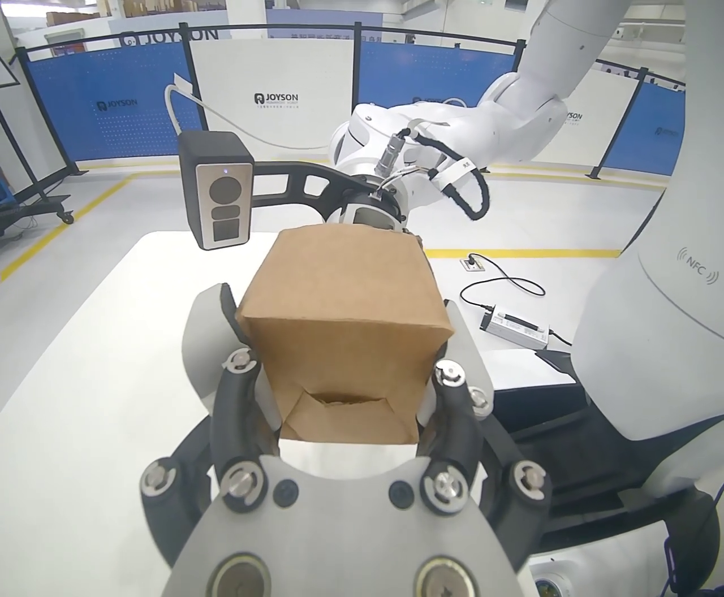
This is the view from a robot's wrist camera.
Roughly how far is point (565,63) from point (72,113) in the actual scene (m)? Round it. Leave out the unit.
3.8
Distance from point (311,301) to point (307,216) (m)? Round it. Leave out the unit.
2.1
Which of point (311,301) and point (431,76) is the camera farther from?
point (431,76)
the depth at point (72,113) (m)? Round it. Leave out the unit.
2.3
